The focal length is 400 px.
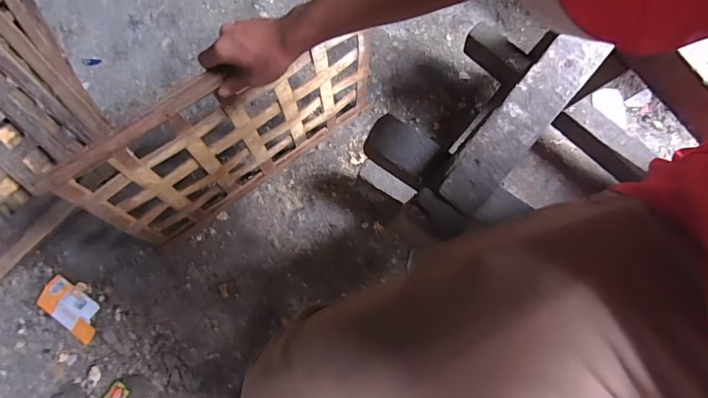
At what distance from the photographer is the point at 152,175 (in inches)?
22.92

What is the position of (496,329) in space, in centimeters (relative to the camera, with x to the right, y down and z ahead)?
(9.3, 8.5, 26.1)

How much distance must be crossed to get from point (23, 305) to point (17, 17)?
2.192 feet

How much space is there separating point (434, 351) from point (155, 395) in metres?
0.63

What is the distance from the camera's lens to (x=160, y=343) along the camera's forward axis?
2.352 ft

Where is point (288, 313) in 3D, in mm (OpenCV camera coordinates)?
(-120, 208, 728)

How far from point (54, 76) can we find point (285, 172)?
0.51m

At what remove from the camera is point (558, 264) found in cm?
28.6

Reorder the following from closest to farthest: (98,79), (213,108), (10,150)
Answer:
(213,108)
(10,150)
(98,79)

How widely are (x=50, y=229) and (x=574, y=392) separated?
2.666 feet

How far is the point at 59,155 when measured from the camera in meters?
0.67

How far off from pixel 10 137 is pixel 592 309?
35.15 inches

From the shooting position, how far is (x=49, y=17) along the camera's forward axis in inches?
37.80

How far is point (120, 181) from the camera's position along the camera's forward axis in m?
0.55

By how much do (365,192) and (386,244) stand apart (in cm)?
11.1

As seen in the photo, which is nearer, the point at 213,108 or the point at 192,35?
the point at 213,108

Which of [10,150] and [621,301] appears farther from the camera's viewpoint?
[10,150]

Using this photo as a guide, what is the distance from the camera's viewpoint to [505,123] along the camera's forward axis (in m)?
0.41

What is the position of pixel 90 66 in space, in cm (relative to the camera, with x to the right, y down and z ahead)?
(-59.4, -29.9, 90.3)

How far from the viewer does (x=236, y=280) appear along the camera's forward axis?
74.5 cm

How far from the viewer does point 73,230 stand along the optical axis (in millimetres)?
772

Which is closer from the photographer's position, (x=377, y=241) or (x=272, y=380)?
(x=272, y=380)

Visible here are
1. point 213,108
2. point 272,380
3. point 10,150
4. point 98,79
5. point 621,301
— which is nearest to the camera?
point 272,380
